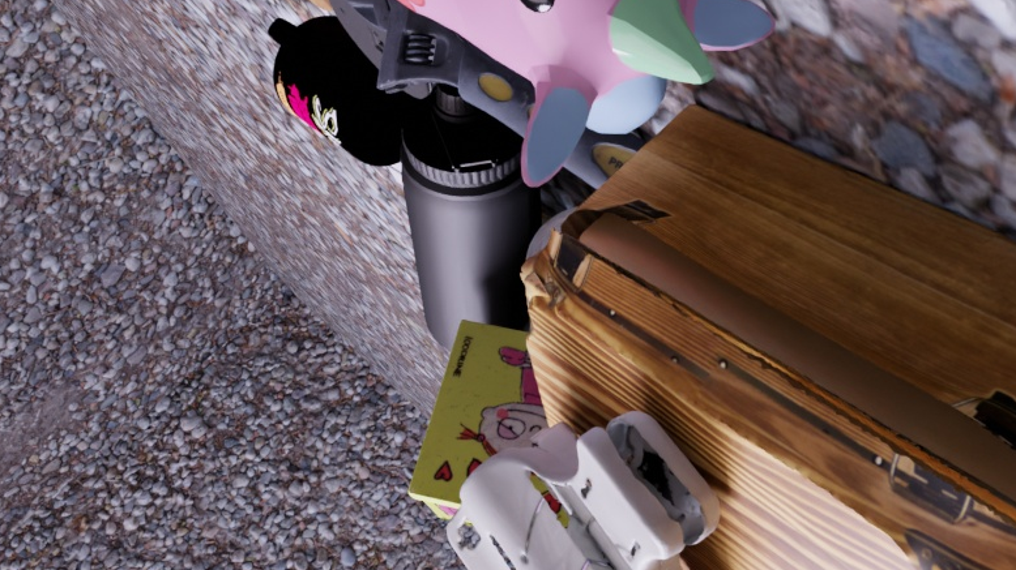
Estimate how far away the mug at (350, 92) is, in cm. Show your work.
Edges: (269, 26), (400, 158)
True span across the line of sight ~ 13.3 cm
Apparent span = sqrt((400 - 269)**2 + (158 - 26)**2) = 186 px
Focal length ~ 1200 px
Depth = focal length * true span / apparent span = 1200 * 13.3 / 186 = 85.8 cm
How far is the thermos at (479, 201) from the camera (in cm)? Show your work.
Edges: (453, 93), (492, 325)
True span across the line of sight ~ 15.2 cm
Apparent span = sqrt((492 - 453)**2 + (325 - 93)**2) = 235 px
Depth = focal length * true span / apparent span = 1200 * 15.2 / 235 = 77.6 cm
